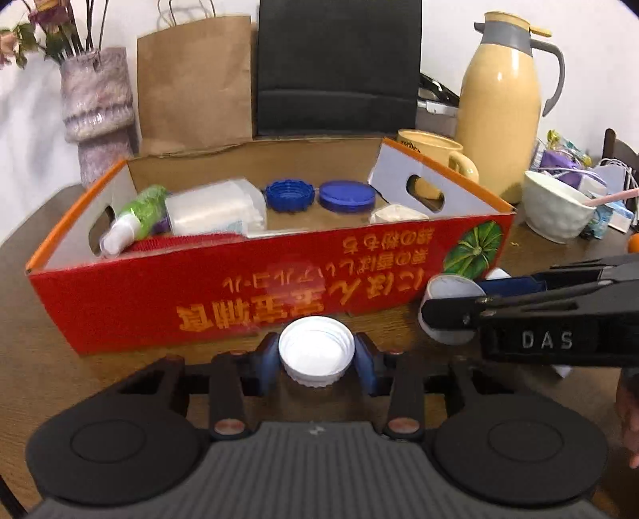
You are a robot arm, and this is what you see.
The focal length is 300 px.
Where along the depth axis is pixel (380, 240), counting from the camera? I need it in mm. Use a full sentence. The estimated depth of pixel (380, 240) from the camera is 158 mm.
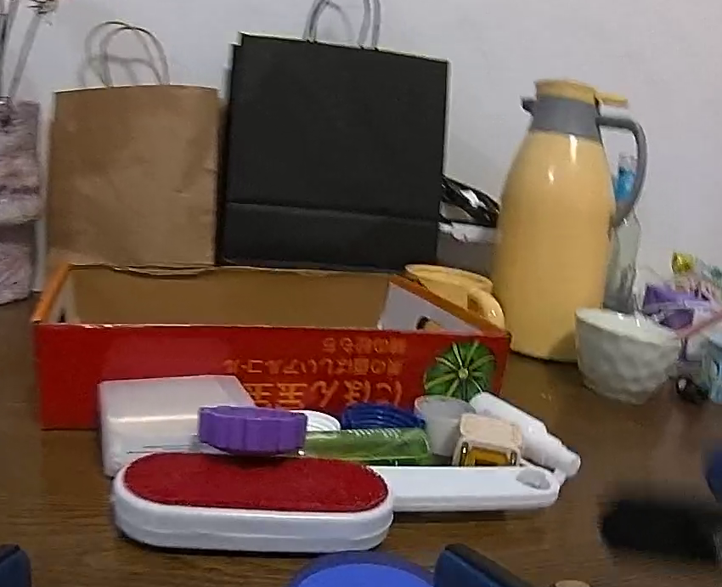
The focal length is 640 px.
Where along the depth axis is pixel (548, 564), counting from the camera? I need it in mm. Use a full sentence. The estimated depth of pixel (548, 564) from the camera is 290 mm.
